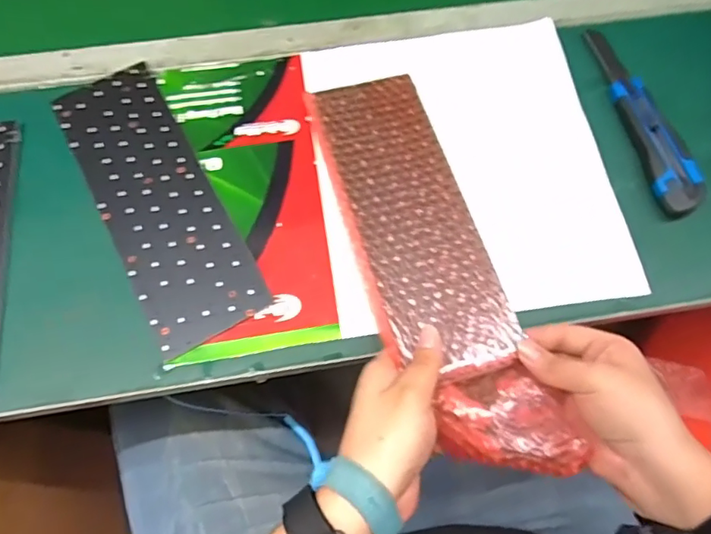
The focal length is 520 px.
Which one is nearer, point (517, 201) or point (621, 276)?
point (621, 276)

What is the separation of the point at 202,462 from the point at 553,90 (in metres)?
0.510

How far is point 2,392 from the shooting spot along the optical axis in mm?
411

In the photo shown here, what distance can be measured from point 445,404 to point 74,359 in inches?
11.11

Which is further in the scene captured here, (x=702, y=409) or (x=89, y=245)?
(x=702, y=409)

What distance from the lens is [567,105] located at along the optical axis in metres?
0.499

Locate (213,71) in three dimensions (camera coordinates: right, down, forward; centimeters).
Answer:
(-13.7, -19.0, 52.0)

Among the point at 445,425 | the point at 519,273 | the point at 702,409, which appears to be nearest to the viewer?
the point at 445,425

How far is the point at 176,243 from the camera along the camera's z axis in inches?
17.60

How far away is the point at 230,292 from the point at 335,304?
0.276 ft

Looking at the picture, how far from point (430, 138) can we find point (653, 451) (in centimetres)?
29.2

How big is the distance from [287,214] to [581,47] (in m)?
0.328

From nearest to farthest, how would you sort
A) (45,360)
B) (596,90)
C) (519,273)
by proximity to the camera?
(45,360) < (596,90) < (519,273)

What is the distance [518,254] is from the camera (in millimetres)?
552

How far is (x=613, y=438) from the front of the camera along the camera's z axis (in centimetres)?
32.5

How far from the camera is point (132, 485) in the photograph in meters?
0.543

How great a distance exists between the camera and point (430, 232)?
1.351 ft

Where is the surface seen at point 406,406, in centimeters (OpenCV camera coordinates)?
(3.2, 8.7, 32.7)

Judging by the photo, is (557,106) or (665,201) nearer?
(665,201)

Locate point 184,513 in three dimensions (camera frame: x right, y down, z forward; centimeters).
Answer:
(-15.9, 23.0, 50.3)

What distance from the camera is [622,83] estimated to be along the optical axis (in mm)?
477

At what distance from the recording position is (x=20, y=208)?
0.467 metres

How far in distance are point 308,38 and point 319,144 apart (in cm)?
13.4
